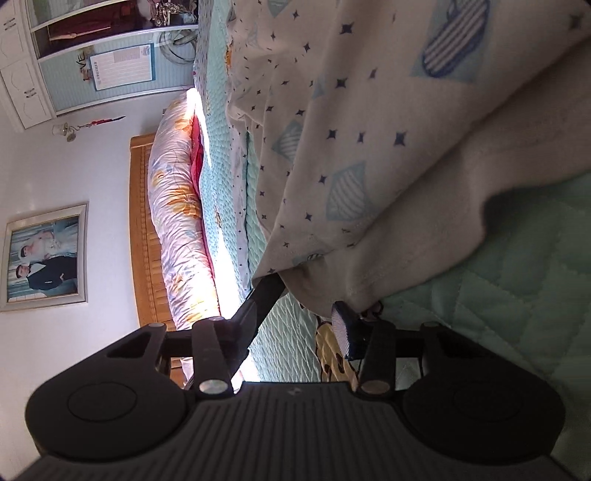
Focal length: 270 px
Q: So how far away from us is the hem located at (321, 292) in this picture?
A: ~14cm
Q: So how far away from us is the wooden headboard located at (142, 236) in this picture?
A: ~151cm
Q: So how far away from us is the surface at (106, 164) in this picture?
A: ~177cm
Q: So how far away from us is the surface at (394, 190) in this picture?
A: ~8cm
Q: So how far away from us is the surface at (112, 108) in this picture?
A: ~198cm
Q: So how far away from us is the surface at (144, 294) in this picture?
A: ~140cm
Q: Tell me the distance from the viewpoint to the surface at (188, 87).
A: ~227cm
Q: Which object, the surface at (316, 157) or the surface at (235, 178), has more distance to the camera?
A: the surface at (235, 178)
